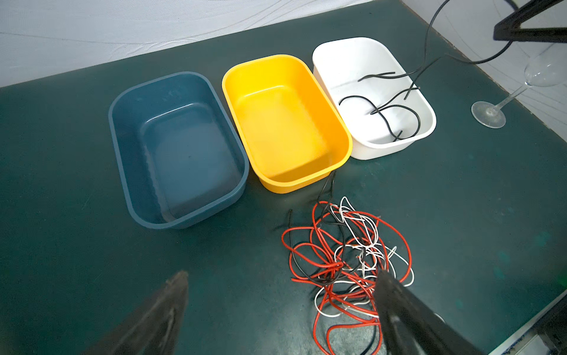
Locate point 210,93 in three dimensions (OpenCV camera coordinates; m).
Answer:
(-0.123, -0.129, 0.349)

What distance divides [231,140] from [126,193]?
0.530 feet

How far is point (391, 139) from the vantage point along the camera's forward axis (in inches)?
15.31

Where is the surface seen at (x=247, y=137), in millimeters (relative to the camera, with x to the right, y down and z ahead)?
(-64, -61, 374)

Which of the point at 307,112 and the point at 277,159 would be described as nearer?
the point at 277,159

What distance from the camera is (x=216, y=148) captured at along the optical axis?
36.2 centimetres

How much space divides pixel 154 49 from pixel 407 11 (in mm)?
699

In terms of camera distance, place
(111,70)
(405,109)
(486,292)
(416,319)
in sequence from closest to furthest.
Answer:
(416,319) → (486,292) → (405,109) → (111,70)

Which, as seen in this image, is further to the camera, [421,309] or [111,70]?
[111,70]

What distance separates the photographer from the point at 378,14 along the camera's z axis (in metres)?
0.568

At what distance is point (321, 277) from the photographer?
11.03 inches

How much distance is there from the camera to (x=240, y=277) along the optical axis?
282 mm

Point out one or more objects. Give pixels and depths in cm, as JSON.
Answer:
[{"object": "mat", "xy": [77, 261], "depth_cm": 28.1}]

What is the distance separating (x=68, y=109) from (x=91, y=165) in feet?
0.481

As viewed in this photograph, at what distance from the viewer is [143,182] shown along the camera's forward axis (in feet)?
1.004

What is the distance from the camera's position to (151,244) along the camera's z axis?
294 millimetres

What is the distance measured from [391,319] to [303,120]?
350 mm

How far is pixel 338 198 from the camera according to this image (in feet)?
1.106
